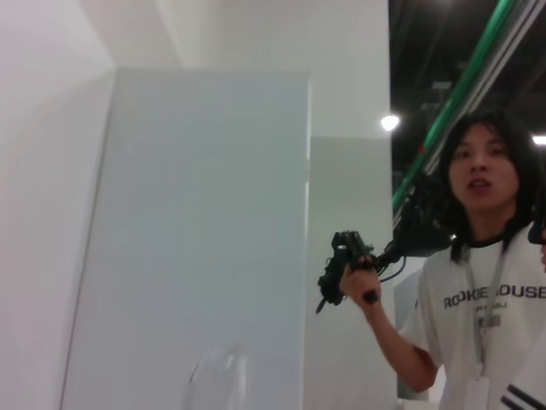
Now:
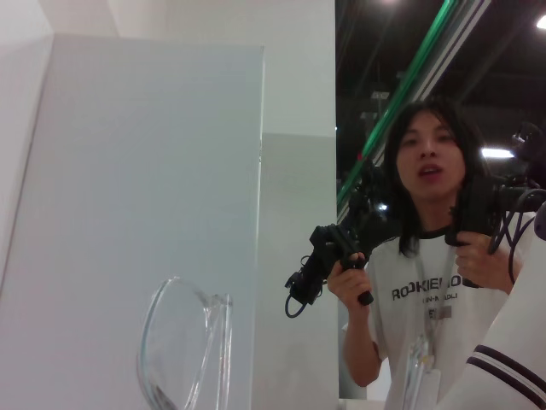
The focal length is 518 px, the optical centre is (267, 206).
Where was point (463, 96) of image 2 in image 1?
[530, 83]
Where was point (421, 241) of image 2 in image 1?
[471, 250]
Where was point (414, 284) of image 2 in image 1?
[464, 292]
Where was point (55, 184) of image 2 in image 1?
[122, 207]
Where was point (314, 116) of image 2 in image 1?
[368, 117]
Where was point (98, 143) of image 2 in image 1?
[158, 167]
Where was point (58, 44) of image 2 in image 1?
[121, 77]
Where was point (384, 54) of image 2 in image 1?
[444, 43]
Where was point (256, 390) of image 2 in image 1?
[315, 388]
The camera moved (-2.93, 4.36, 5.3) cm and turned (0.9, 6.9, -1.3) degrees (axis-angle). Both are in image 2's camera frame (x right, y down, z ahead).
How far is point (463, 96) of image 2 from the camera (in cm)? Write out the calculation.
In image 1: (530, 83)
Lens distortion: small
Without the rotation = (530, 83) rotated by (-0.9, -6.9, 1.3) degrees = (457, 103)
Parallax in y = 103 - 96 = 7 px, too small to triangulate
Depth by eye ≈ 391.3 cm
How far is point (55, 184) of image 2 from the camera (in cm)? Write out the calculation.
In image 1: (122, 207)
Lens distortion: small
Without the rotation = (122, 207) rotated by (-0.9, -6.9, 1.3) degrees = (52, 211)
Parallax in y = 211 - 184 = 27 px
Pixels from centre = 211 - 206 = 5 px
Depth = (focal length * move down - pixels from centre * move ahead) / parallax = (518 * 4.36 - 5 * 5.3) / 27 = (2258.48 - 26.5) / 27 = 2231.98 / 27 = 82.7 cm
